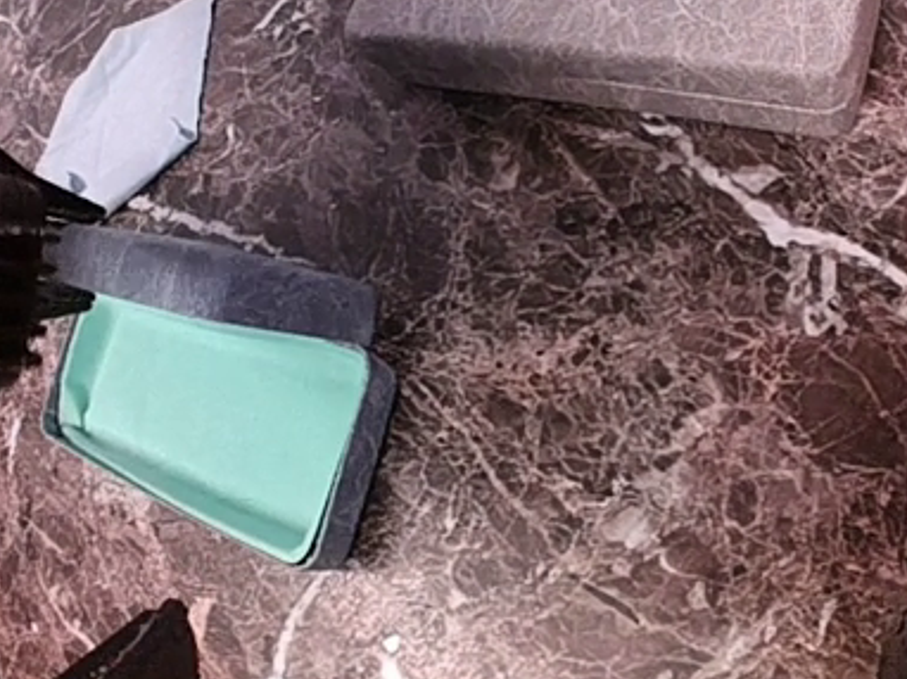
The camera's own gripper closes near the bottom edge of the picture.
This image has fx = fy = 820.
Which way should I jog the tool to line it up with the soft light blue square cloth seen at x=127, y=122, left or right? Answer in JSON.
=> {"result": "left"}
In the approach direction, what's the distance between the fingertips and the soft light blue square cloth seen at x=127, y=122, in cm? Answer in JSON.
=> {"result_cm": 28.4}
